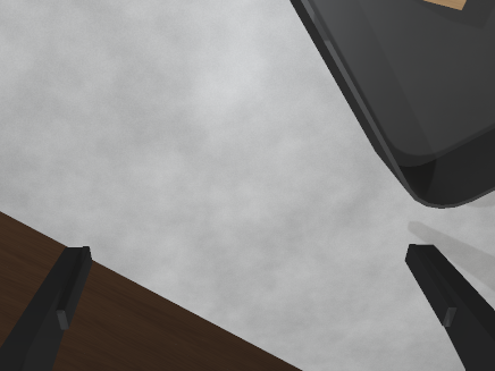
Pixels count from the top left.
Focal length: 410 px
### what's the in-plane offset to point x=301, y=347 from the tool tip's line
Before approaching point x=301, y=347, the arm must first move 7.1 cm to the right and 26.1 cm down.

### What distance separates point x=301, y=347 from the camera?
The z-distance from the camera to point x=301, y=347 is 38.0 cm.

